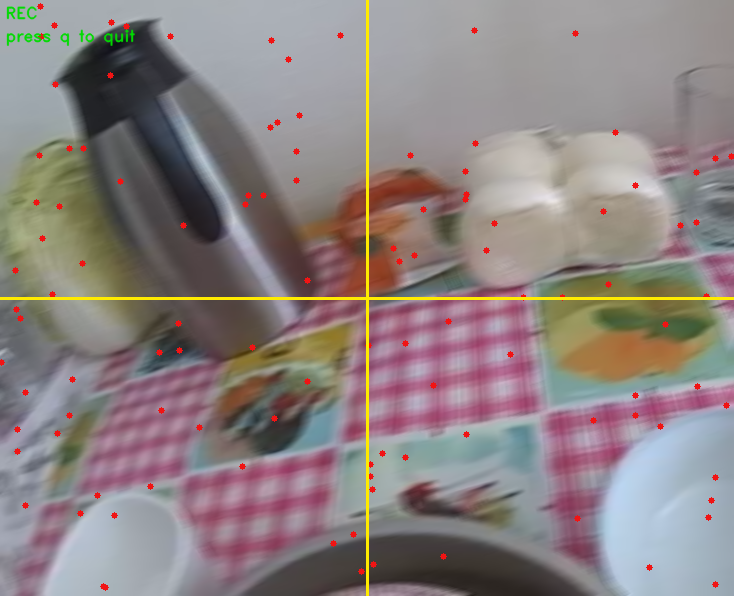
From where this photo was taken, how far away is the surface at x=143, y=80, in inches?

13.2 inches.

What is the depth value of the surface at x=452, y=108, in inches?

21.7 inches.

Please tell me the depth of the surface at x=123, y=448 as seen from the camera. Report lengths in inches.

17.4 inches.

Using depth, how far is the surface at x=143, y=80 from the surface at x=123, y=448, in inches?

10.9 inches.

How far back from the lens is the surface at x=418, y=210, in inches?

18.6 inches.

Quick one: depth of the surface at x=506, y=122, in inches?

21.8 inches.

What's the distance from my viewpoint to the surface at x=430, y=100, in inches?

21.7 inches.

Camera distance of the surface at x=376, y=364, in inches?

15.6 inches.

